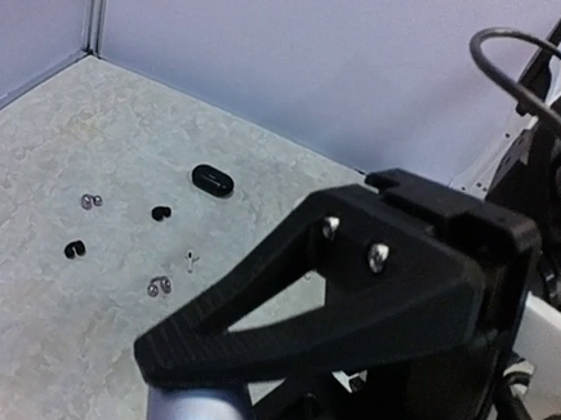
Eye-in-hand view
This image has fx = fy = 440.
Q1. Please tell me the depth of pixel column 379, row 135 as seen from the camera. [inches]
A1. Roughly 32.6 inches.

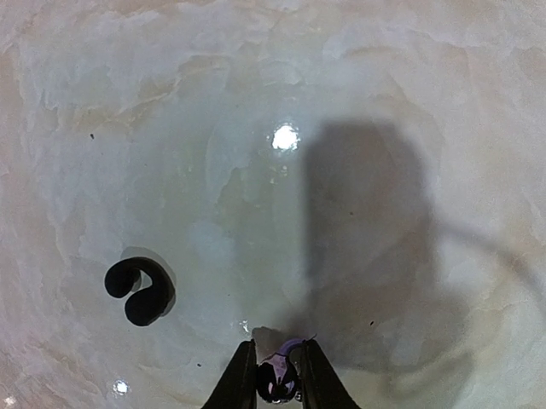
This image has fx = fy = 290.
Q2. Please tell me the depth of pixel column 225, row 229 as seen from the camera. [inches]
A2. Roughly 3.8 inches.

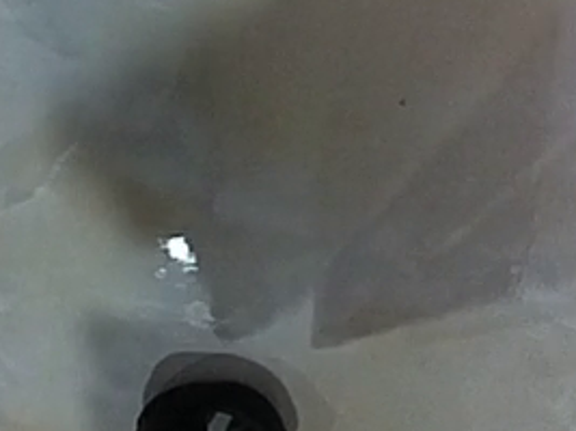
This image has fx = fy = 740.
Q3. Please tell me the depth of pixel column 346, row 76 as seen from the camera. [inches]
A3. Roughly 3.7 inches.

